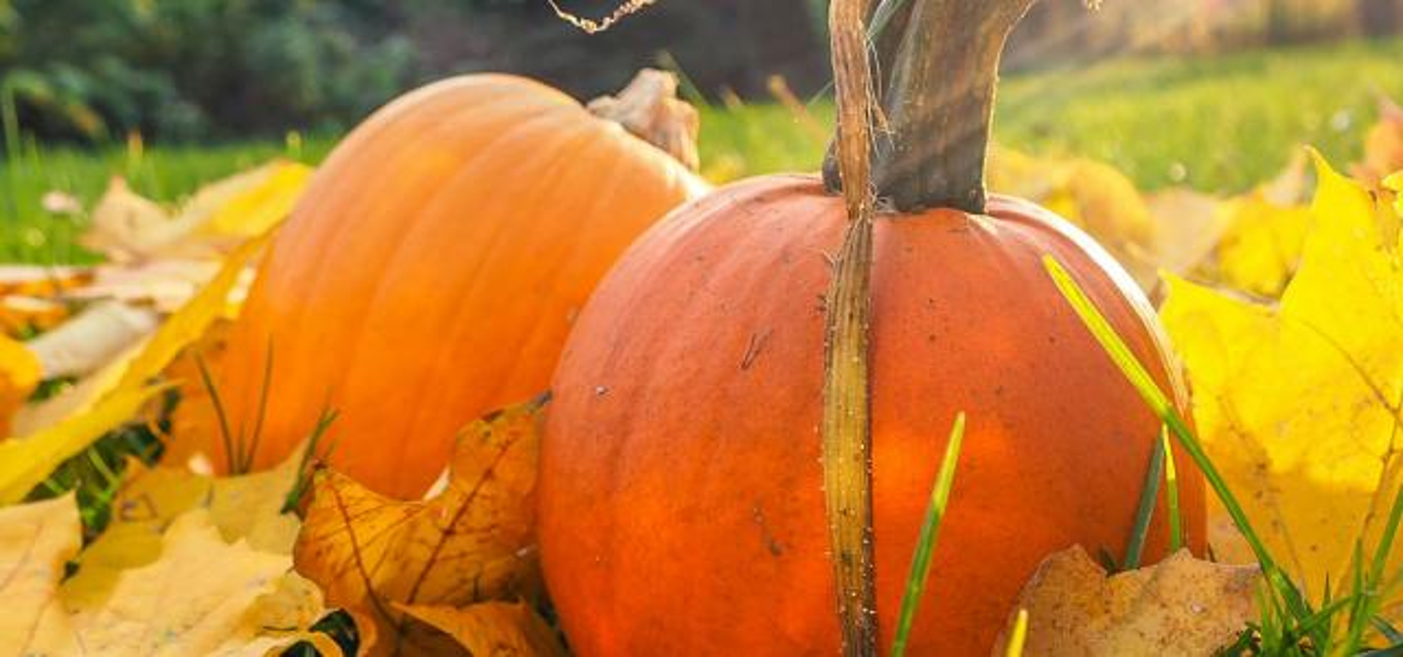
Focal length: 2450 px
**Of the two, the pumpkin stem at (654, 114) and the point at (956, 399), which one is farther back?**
the pumpkin stem at (654, 114)

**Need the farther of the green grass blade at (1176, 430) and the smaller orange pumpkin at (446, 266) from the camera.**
the smaller orange pumpkin

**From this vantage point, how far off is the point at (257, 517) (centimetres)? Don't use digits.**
eighty-seven centimetres

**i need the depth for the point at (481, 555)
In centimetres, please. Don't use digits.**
eighty-one centimetres

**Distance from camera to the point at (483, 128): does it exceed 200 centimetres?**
no

